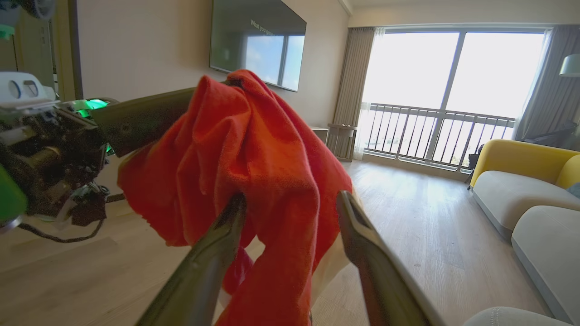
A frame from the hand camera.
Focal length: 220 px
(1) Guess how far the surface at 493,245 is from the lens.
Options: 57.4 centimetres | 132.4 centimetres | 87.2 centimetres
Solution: 132.4 centimetres
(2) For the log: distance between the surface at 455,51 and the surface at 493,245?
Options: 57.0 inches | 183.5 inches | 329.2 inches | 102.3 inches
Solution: 102.3 inches
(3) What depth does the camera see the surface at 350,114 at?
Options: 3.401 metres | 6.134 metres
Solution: 3.401 metres
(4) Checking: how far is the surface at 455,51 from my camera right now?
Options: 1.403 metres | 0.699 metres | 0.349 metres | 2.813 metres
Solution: 2.813 metres
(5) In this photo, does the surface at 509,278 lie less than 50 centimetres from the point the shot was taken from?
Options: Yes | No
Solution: No
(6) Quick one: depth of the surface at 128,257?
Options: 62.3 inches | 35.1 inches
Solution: 35.1 inches
